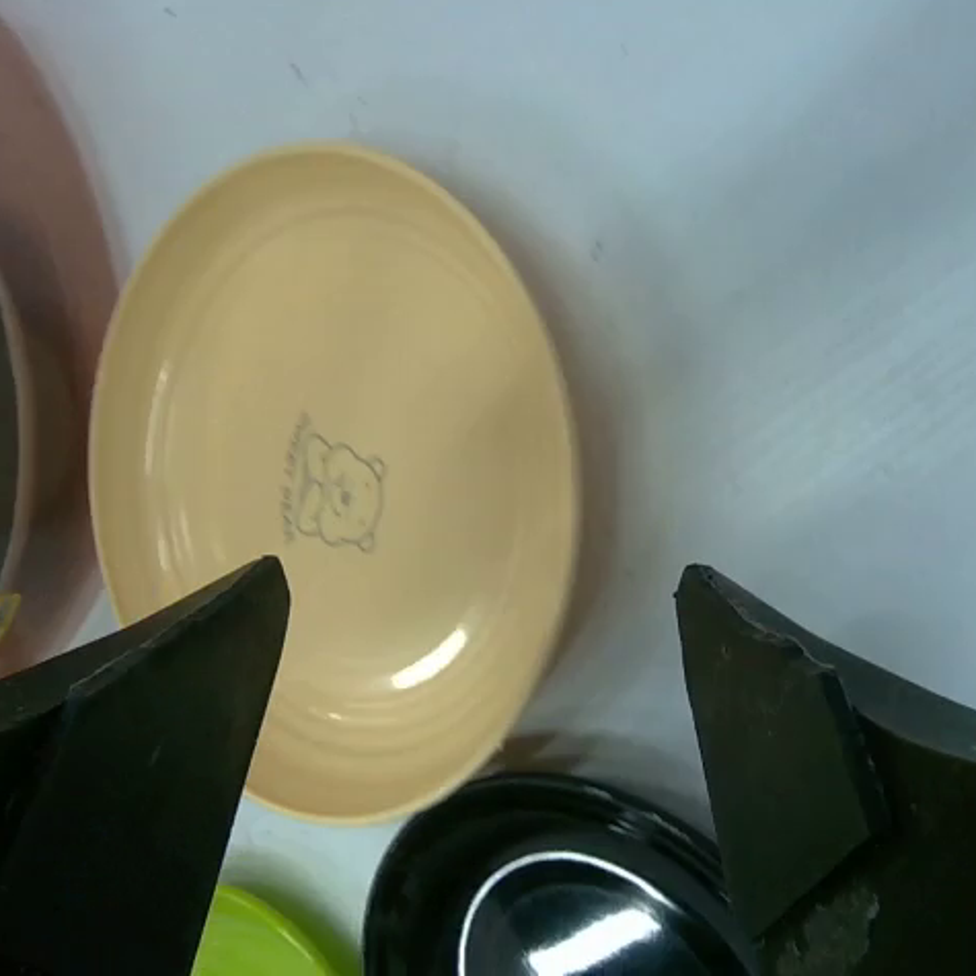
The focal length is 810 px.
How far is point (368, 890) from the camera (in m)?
0.264
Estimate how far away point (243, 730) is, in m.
0.127
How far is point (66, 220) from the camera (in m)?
0.339
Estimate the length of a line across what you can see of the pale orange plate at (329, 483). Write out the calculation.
Physical size ≈ 19.4 cm
Edges: (334, 146), (334, 818)
Apparent size = 818 - 146 = 672 px
